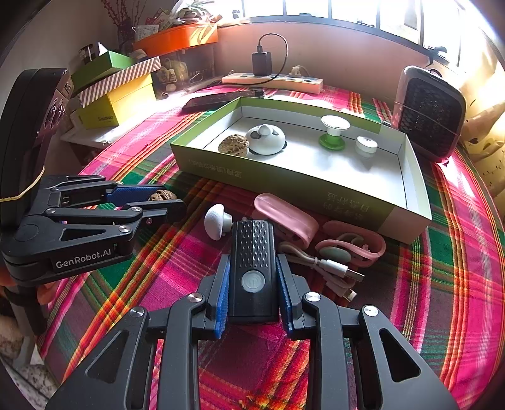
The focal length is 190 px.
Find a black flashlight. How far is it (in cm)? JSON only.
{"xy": [252, 268], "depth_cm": 10.4}
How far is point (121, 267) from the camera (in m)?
0.13
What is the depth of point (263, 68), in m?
0.38
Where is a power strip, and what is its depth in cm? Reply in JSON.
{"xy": [274, 82], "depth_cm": 38.0}
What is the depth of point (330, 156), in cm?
19.6
